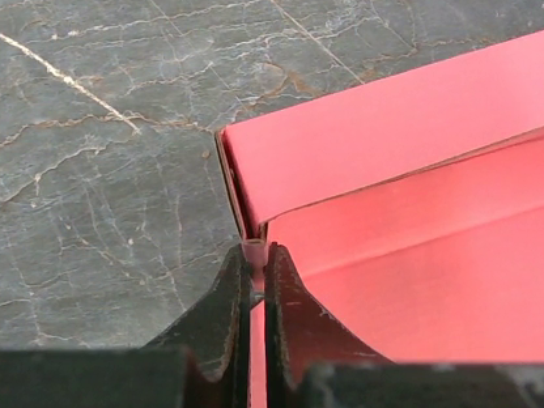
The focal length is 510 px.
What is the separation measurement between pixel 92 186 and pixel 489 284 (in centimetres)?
14.3

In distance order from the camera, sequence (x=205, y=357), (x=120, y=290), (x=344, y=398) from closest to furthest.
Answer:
1. (x=344, y=398)
2. (x=205, y=357)
3. (x=120, y=290)

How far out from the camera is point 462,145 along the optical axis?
0.105 m

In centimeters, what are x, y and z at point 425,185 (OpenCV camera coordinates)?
(5.5, -0.7, 18.2)

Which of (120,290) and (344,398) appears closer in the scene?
(344,398)

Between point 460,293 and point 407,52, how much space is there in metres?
0.097

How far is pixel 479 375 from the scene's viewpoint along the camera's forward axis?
0.033 m

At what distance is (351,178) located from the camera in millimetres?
103

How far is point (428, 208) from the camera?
0.181 m

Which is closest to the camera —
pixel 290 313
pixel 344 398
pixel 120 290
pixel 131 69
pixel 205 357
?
pixel 344 398

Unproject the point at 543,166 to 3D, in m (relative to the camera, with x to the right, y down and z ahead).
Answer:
(0.101, -0.014, 0.190)

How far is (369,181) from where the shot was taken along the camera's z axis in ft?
0.338

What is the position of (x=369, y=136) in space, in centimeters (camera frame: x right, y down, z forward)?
(2.0, -1.4, 10.5)

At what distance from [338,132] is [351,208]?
0.076m

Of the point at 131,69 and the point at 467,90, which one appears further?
the point at 131,69

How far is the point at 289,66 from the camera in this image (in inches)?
7.90

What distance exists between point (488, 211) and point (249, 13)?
0.120 meters

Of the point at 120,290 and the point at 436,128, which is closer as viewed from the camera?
the point at 436,128

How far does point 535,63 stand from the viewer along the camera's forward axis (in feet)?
0.362

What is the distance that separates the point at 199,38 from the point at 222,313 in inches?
5.35

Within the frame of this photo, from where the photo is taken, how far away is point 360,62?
204mm

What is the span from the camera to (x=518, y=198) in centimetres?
18.5

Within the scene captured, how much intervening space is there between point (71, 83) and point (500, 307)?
17.5cm
